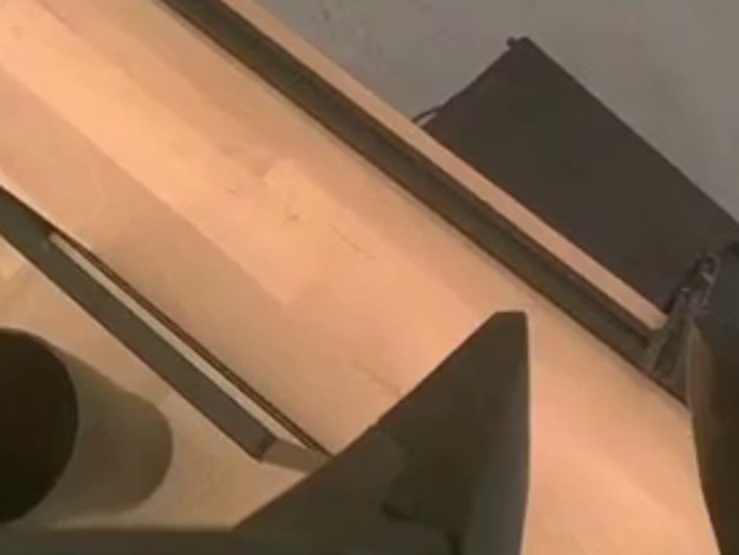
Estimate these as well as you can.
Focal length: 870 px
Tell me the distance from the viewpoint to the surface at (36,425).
377 mm
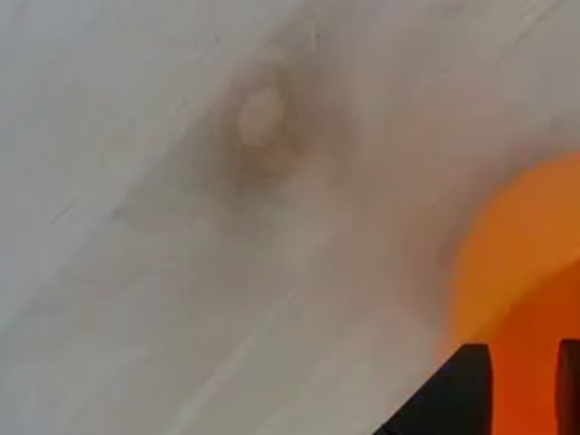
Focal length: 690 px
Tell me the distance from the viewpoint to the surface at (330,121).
187 mm
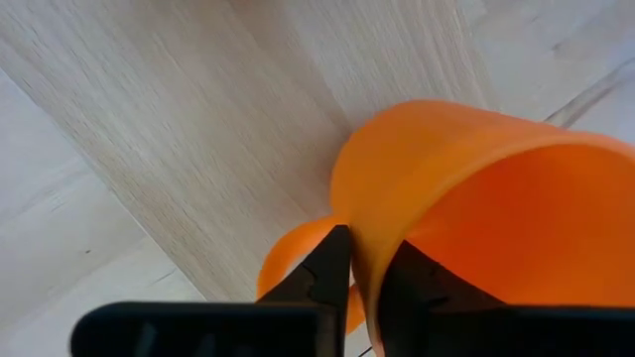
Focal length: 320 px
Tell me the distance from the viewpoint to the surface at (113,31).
132 mm
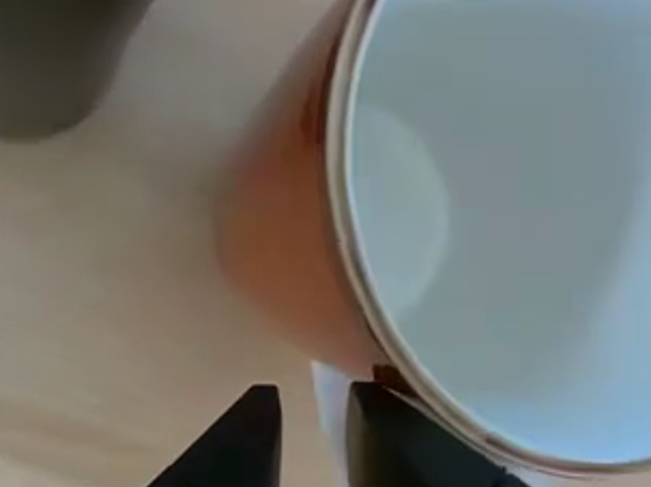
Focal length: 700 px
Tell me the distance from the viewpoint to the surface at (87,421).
192 mm
